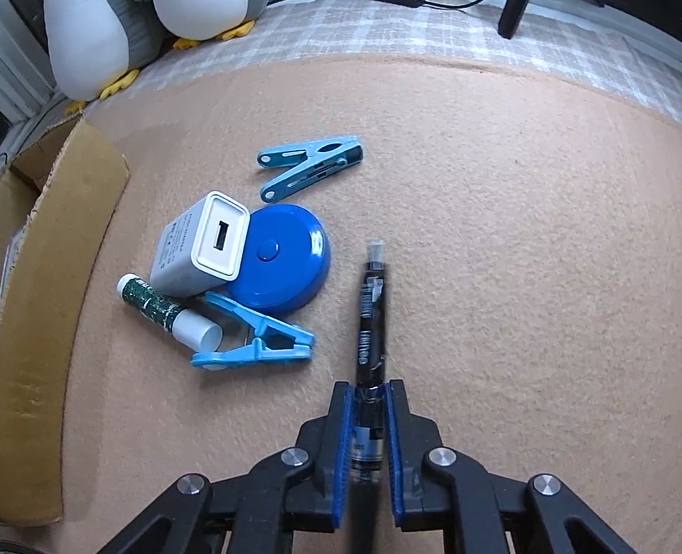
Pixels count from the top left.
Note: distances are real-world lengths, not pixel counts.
| straight-line distance the spot at [178, 485] to the spot at [356, 187] | 6 inches |
| distance between the spot at [571, 402] and the spot at [191, 252] | 6 inches |
| far object the spot at [222, 435] vs the spot at [96, 231] | the spot at [96, 231] |
| range to the spot at [191, 252] | 5 inches |
| the spot at [571, 402] vs the spot at [178, 485] farther | the spot at [571, 402] |
| farther item, the spot at [457, 350] vs the spot at [356, 187] | the spot at [356, 187] |
| real distance the spot at [222, 435] to the spot at [96, 231] | 6 inches |
